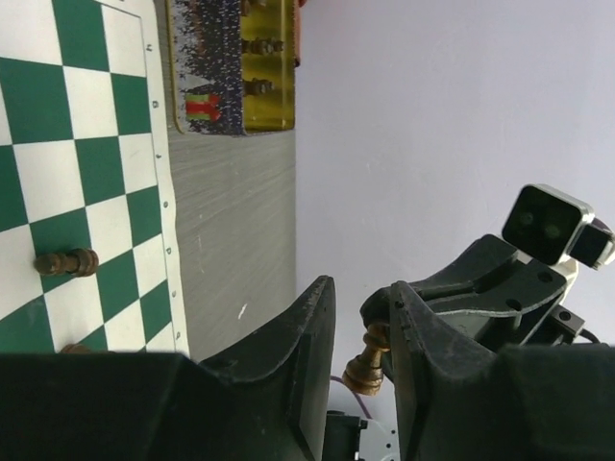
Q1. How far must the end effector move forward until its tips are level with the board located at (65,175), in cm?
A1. 8.1 centimeters

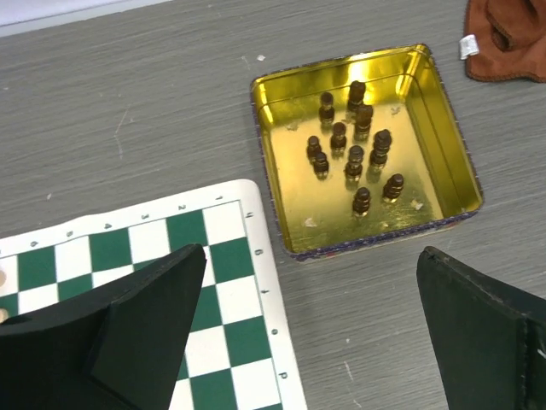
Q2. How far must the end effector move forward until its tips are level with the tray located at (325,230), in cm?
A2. 12.9 centimeters

